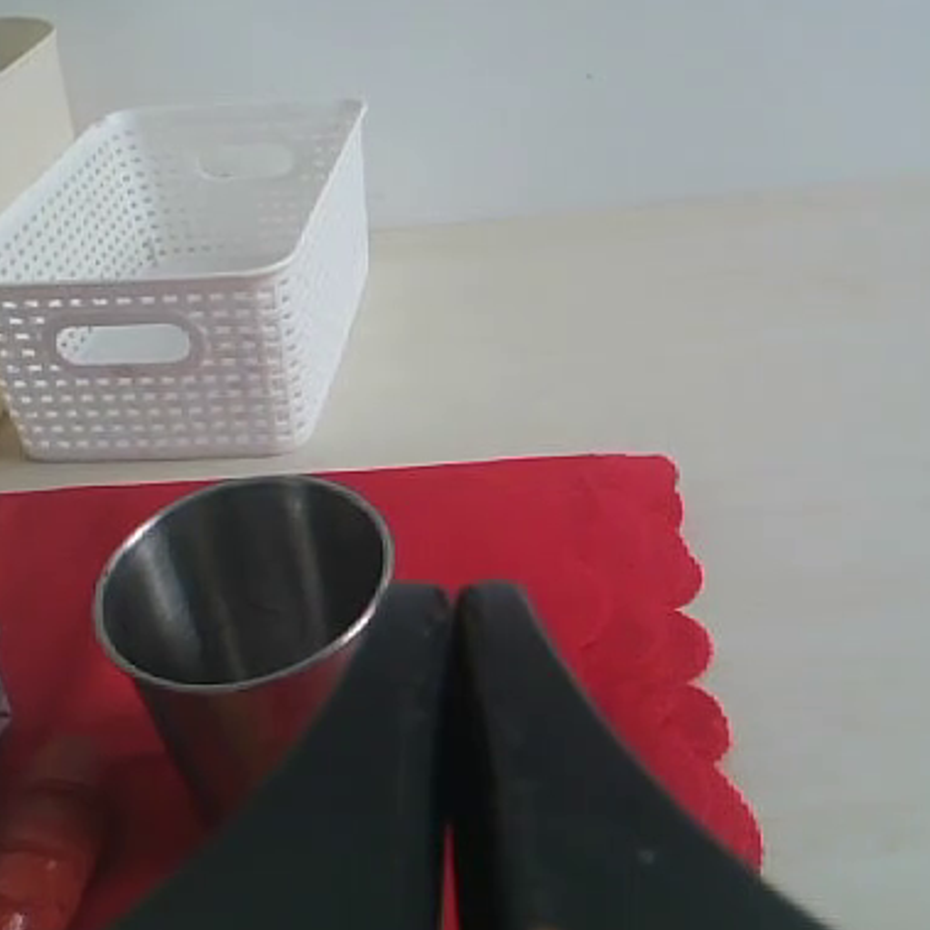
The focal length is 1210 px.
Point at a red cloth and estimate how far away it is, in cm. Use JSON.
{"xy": [577, 528], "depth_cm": 43.2}
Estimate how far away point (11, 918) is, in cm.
29.6
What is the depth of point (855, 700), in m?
0.365
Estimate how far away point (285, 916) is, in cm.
6.5
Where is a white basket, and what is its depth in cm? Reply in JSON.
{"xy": [163, 298], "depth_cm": 46.2}
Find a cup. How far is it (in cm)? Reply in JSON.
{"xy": [234, 604], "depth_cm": 35.6}
